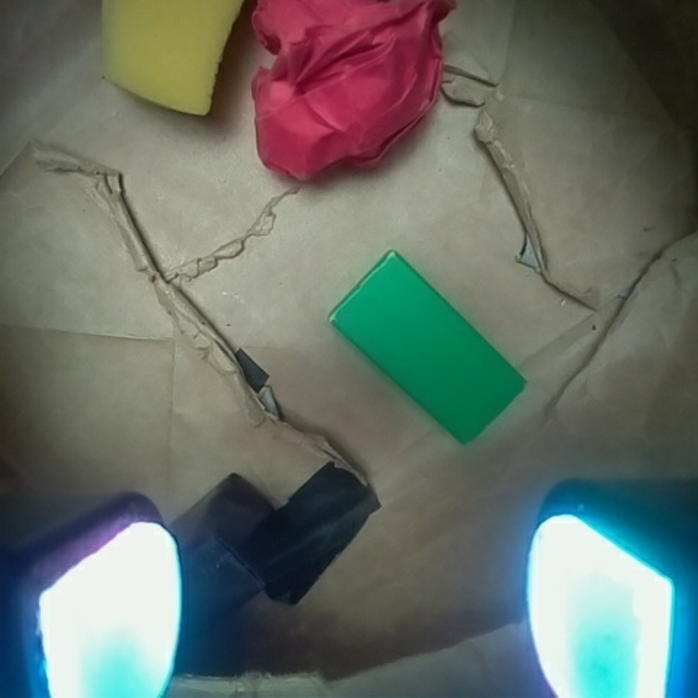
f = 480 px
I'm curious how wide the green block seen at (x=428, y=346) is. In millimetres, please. I'd put it at 29 mm.
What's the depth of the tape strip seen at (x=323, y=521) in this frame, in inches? 6.6 in, roughly.
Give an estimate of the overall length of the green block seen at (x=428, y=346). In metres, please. I'd say 0.061 m.
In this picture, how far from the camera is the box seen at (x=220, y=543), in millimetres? Depth: 129 mm.
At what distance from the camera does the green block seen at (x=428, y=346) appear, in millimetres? Close to 148 mm.
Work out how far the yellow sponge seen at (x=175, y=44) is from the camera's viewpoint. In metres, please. Somewhere near 0.115 m.
